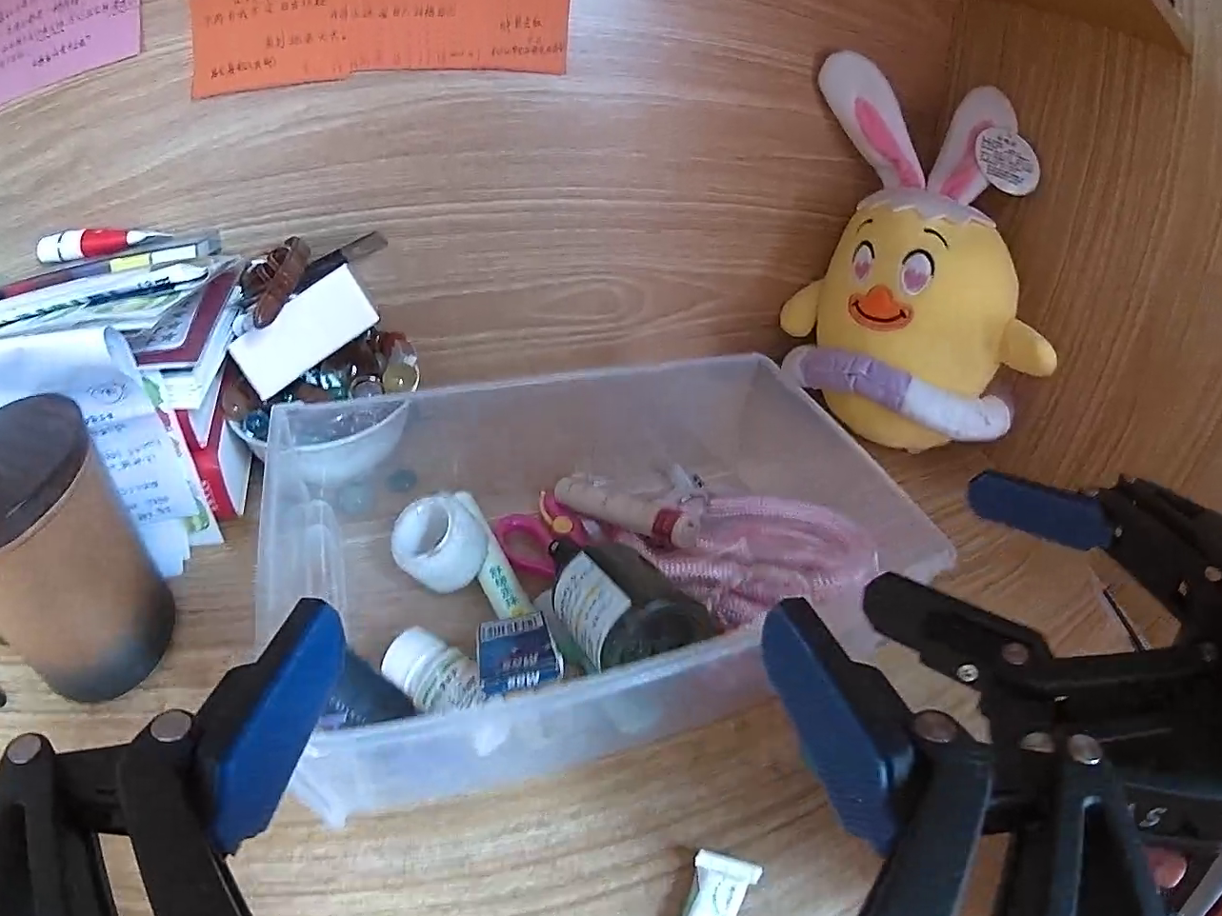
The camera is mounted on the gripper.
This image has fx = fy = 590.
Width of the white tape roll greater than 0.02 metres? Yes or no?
yes
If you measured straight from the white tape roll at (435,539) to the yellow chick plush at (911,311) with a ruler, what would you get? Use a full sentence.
A string stretched from the white tape roll at (435,539) to the yellow chick plush at (911,311) would measure 0.304 metres.
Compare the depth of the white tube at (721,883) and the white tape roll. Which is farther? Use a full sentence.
Of the white tube at (721,883) and the white tape roll, the one farther from the camera is the white tape roll.
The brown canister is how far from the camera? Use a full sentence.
In camera coordinates, the brown canister has a depth of 0.158 metres.
